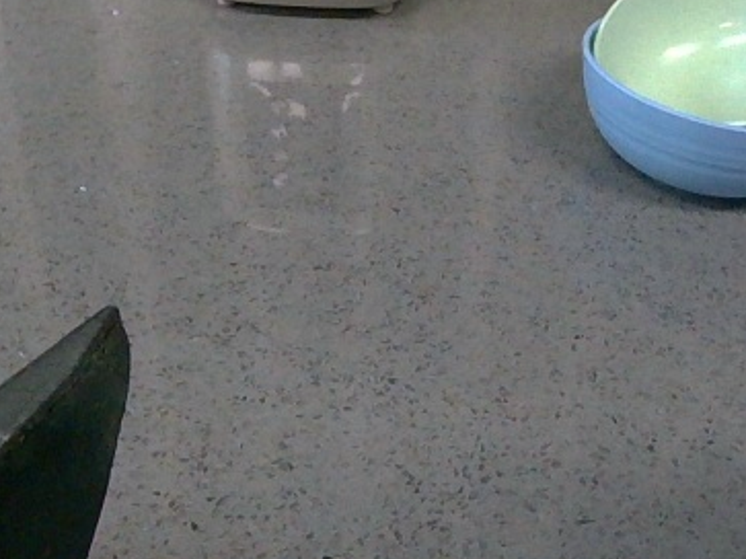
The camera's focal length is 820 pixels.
Should the hand be moved left or right to match up with the blue bowl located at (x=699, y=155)?
right
Would the hand remain short of the blue bowl following a 30 centimeters forward move along its axis? (yes/no)
no
